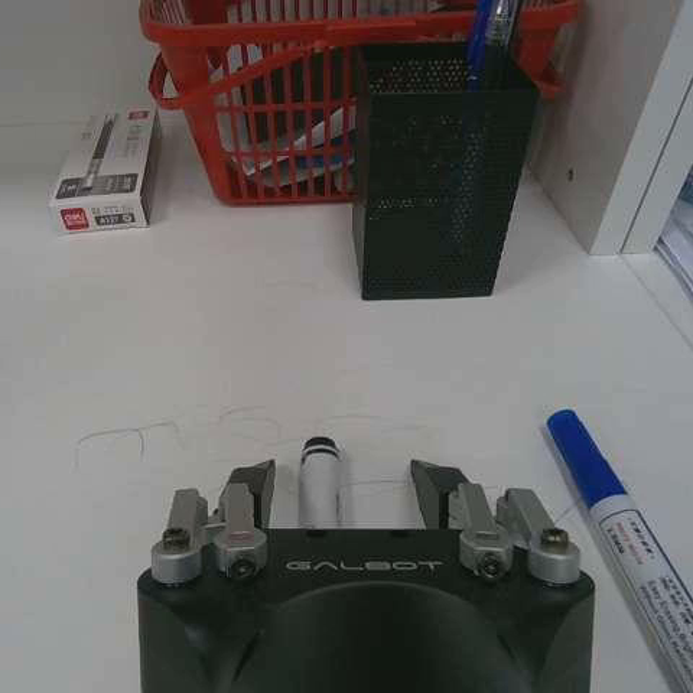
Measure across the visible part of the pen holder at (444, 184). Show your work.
Real size ≈ 13.0 cm
Edges: (443, 297), (447, 42)
Size in pixels = √((447 - 443)² + (297 - 42)²) = 255 px
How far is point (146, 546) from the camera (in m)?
0.21
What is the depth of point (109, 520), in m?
0.22
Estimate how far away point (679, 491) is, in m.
0.22
